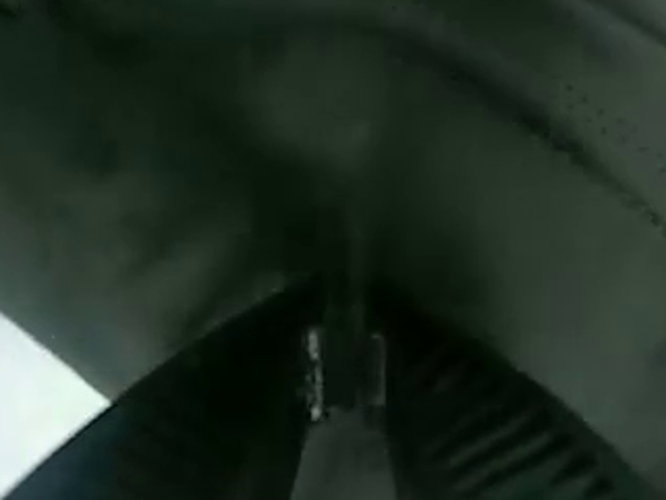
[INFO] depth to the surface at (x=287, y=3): 12.2 cm.
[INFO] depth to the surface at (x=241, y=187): 13.6 cm.
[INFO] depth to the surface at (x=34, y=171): 13.6 cm.
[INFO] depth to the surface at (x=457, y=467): 9.6 cm.
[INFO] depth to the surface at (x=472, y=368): 11.3 cm.
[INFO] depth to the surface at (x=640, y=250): 13.0 cm.
